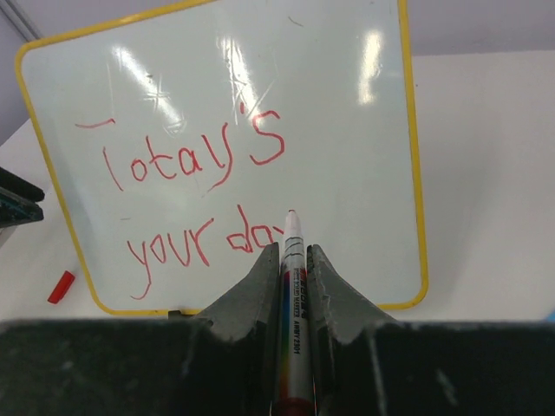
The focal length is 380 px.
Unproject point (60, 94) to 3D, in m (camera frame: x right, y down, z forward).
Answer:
(-0.200, -0.105, 0.356)

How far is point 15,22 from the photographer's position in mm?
808

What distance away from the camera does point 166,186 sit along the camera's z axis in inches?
13.98

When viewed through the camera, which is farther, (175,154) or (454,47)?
(454,47)

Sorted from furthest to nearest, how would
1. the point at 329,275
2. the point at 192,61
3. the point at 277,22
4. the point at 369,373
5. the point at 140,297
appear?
the point at 140,297 > the point at 192,61 > the point at 277,22 > the point at 329,275 > the point at 369,373

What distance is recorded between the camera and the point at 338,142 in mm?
303

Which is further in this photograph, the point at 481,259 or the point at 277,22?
the point at 481,259

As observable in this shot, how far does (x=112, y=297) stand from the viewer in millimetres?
410

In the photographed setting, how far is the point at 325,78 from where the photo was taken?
0.291 meters

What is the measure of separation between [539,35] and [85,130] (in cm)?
61.9

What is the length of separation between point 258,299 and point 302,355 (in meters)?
0.018

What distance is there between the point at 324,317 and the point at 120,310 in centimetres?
38.9

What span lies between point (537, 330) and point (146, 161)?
356mm

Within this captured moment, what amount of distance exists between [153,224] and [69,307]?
0.641ft

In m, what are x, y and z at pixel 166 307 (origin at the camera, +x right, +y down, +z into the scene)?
(-0.115, 0.103, 0.395)

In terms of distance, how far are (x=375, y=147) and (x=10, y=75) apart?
864 mm

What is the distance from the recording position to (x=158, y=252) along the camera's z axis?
0.378 metres

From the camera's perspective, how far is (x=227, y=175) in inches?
13.22

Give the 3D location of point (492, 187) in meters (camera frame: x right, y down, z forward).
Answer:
(0.243, -0.023, 0.408)

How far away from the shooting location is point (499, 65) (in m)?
0.529

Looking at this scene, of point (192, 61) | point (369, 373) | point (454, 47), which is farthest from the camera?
point (454, 47)

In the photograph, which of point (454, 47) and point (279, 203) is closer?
point (279, 203)

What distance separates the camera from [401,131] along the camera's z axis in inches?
11.34
